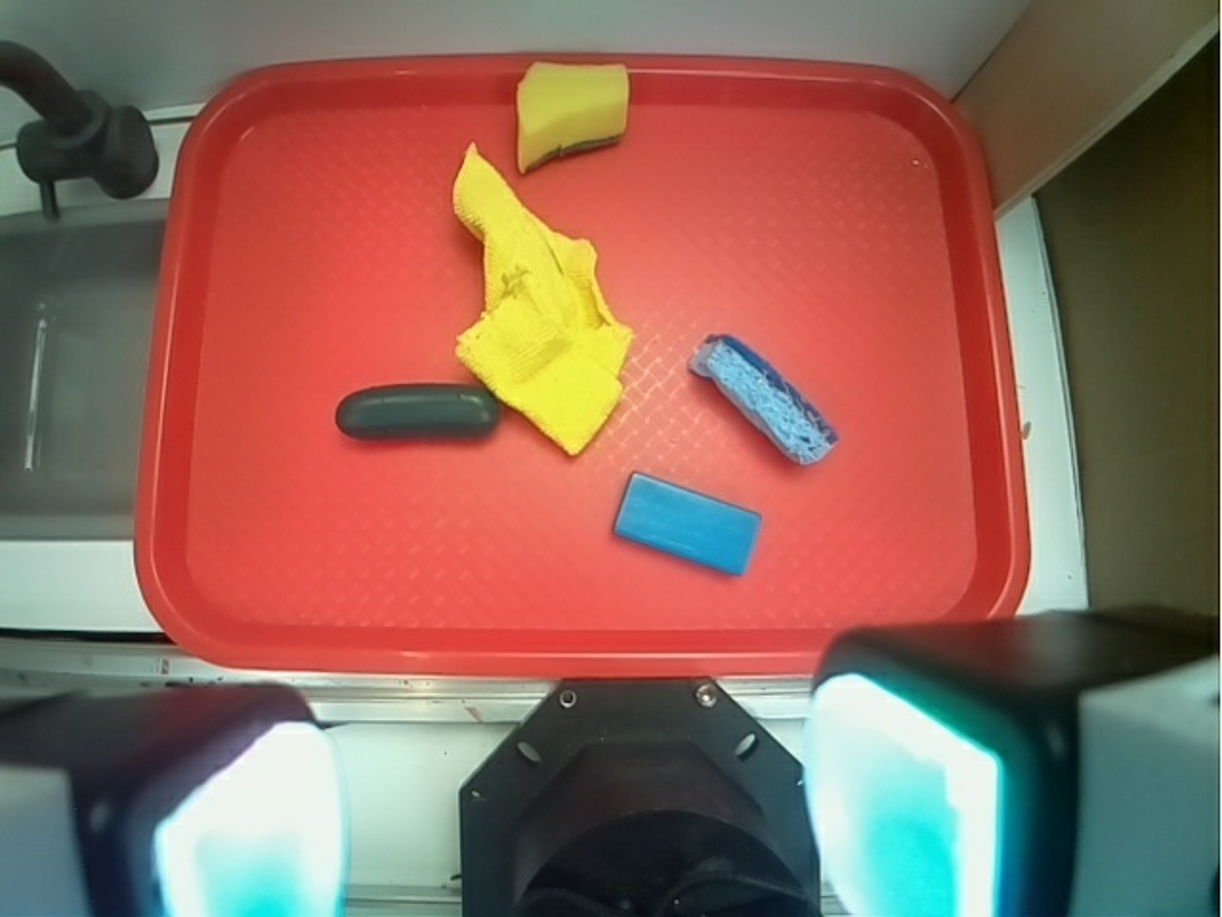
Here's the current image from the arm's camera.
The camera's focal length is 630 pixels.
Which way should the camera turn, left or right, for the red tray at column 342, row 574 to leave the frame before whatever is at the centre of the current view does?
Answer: right
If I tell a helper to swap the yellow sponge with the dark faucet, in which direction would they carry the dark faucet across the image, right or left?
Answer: right
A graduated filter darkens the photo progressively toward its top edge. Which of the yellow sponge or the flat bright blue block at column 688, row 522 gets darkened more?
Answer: the yellow sponge
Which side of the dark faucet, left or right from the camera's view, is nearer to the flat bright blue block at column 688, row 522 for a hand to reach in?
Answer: right
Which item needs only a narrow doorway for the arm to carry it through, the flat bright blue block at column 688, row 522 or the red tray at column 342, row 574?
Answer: the flat bright blue block
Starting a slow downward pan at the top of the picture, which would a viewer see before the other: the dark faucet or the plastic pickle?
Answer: the dark faucet
